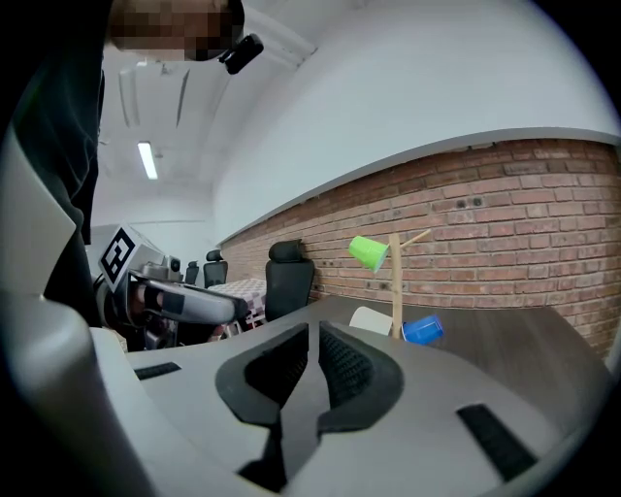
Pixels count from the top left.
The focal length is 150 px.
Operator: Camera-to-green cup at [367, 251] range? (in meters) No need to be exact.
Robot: 0.31 meters.
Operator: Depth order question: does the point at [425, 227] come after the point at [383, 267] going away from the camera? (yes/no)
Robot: No.
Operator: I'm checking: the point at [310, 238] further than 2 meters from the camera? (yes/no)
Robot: No.
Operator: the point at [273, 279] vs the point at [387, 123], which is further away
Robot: The point at [273, 279].
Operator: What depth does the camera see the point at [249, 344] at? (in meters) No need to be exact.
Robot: 0.48 meters.
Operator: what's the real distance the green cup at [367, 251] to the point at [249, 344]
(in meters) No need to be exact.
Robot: 0.53 meters.
